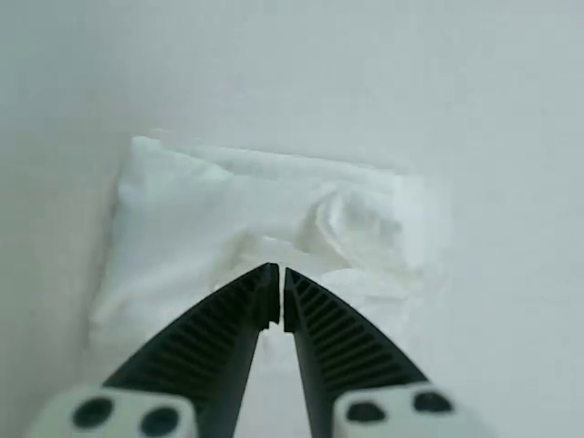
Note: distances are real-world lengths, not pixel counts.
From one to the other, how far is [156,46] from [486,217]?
21.3 cm

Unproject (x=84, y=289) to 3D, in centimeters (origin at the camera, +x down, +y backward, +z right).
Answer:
(4.1, -23.9, -12.6)

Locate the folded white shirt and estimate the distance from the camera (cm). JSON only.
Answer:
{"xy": [256, 220], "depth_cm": 23.6}

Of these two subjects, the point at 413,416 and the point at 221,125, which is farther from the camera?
the point at 221,125

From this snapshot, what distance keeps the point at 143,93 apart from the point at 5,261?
12.6 cm

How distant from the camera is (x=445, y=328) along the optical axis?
0.782 feet

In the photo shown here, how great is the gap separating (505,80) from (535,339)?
150 millimetres

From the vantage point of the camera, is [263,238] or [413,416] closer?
[413,416]

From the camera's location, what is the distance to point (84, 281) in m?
0.239

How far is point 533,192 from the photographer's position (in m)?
0.236

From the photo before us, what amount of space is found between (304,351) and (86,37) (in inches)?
9.06

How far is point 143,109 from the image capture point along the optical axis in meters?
0.236

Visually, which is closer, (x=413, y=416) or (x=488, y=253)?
(x=413, y=416)

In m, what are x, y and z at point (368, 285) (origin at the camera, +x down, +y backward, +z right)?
(0.038, -0.237, 0.038)

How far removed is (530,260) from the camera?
23.7 centimetres

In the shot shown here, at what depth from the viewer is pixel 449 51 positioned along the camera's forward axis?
23.4cm

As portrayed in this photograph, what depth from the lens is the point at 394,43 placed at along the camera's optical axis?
23.4 cm

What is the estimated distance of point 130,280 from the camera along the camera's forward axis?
23.8 centimetres
